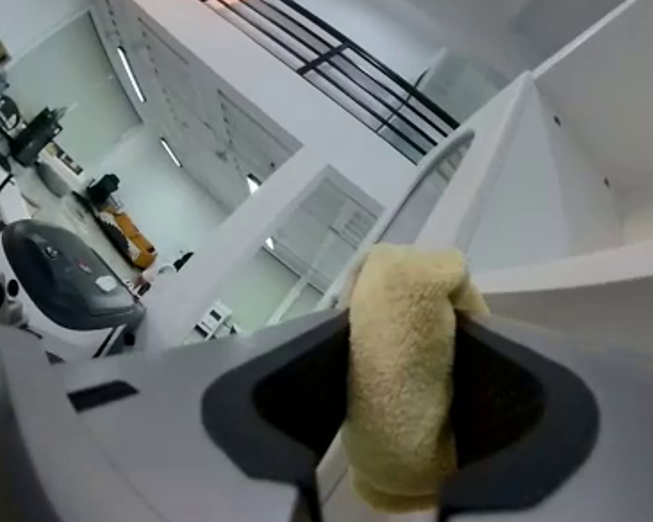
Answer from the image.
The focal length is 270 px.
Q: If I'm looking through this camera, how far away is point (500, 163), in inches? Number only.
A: 7.3
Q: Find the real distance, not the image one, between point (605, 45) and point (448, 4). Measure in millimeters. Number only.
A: 3498
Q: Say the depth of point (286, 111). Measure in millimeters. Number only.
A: 1739
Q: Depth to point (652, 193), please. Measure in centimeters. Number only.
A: 17.9
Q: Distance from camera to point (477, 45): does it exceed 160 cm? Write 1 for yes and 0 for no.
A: 1
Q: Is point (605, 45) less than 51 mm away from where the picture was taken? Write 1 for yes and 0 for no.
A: 0
